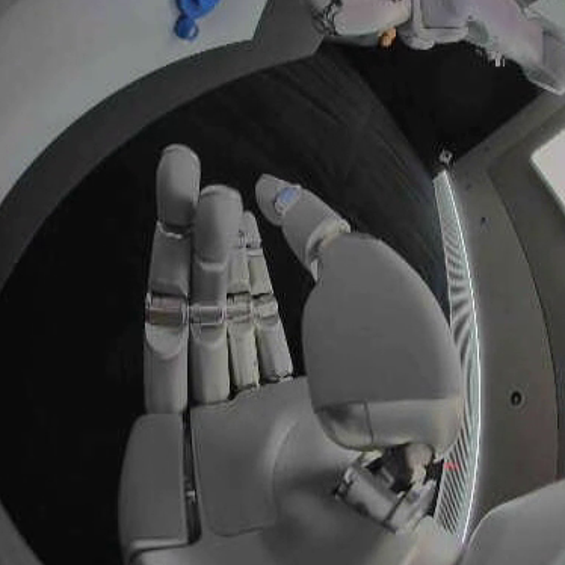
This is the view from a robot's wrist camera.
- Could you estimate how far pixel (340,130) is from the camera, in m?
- 1.214 meters
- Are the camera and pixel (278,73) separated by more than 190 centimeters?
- No
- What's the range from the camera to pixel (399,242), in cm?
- 123.1 centimeters
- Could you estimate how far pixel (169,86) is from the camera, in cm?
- 19.1 centimeters
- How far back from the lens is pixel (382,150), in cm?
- 149.6 centimeters
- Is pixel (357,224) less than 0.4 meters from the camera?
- No
